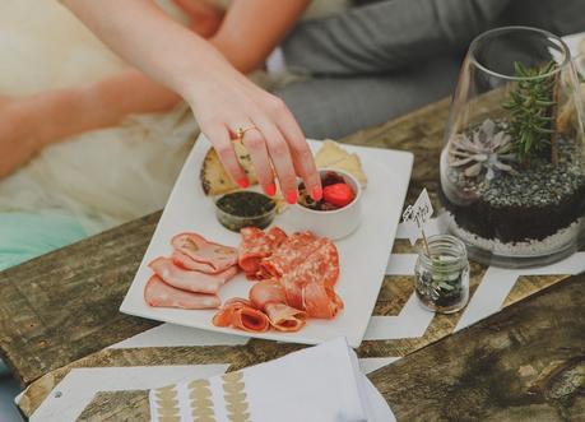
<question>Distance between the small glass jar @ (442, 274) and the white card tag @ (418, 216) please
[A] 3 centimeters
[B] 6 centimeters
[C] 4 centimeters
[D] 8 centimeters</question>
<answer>B</answer>
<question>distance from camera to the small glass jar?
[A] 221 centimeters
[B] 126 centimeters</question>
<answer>B</answer>
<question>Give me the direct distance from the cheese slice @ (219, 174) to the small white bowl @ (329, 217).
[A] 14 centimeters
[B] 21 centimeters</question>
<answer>A</answer>
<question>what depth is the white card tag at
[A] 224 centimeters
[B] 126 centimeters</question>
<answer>B</answer>
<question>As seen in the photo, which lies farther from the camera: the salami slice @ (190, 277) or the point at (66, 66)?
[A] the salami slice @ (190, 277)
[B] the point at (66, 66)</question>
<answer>B</answer>
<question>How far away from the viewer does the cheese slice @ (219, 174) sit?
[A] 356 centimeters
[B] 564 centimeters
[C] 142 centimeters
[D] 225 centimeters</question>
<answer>C</answer>
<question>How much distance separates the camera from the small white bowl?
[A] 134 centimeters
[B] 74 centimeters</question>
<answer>A</answer>
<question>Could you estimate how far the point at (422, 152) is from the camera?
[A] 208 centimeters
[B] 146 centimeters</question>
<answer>B</answer>
